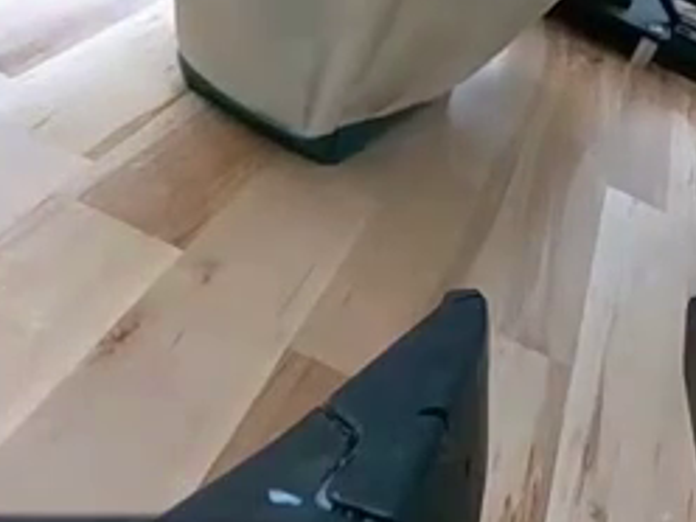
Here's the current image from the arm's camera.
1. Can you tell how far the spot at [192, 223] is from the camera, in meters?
0.312 meters
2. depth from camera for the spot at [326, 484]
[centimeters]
6.5 centimeters
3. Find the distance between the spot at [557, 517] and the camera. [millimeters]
260 millimeters
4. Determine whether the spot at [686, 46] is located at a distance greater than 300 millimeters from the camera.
yes
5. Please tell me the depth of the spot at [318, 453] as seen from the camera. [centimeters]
7.0 centimeters
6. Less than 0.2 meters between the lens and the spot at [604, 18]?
no
